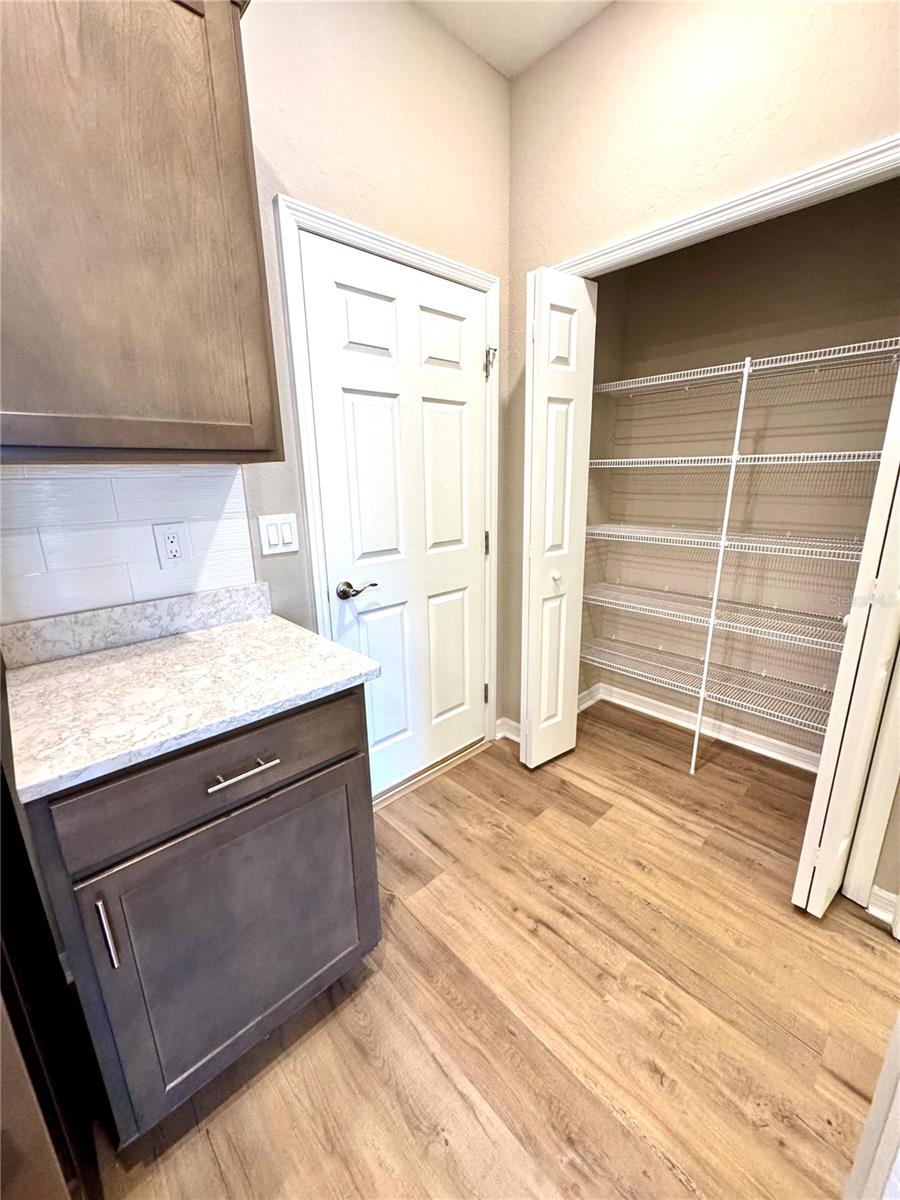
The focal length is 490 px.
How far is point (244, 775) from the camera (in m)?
0.94
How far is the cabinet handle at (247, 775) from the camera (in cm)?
94.1
